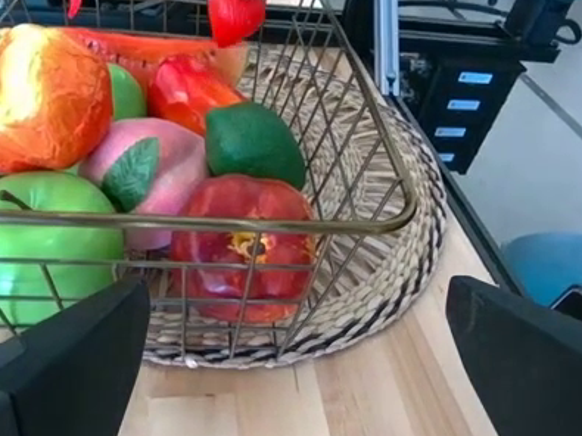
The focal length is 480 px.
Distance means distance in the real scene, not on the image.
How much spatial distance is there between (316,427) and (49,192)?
0.173 m

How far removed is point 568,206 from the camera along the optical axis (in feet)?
5.907

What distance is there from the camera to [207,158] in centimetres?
26.7

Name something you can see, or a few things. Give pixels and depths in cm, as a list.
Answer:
- small red berry (235, 9): 31.4 cm

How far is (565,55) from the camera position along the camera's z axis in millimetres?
2876

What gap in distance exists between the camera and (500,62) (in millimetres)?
622

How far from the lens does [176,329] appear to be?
0.259m

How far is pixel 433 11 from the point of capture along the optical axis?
26.08 inches

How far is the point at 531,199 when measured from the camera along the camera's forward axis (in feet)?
5.897

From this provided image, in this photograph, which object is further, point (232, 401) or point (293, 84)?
point (293, 84)

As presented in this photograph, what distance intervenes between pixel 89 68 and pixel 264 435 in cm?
19.8

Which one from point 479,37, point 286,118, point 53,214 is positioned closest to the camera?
point 53,214

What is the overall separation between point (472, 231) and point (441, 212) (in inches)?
1.14

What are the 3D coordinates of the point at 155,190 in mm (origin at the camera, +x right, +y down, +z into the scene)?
(-70, -14, 241)

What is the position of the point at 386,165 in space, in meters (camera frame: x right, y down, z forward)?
(0.078, -0.044, 0.403)

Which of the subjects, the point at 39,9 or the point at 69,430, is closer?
the point at 69,430

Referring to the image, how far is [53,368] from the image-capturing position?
6.5 cm

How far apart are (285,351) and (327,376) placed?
0.087 ft
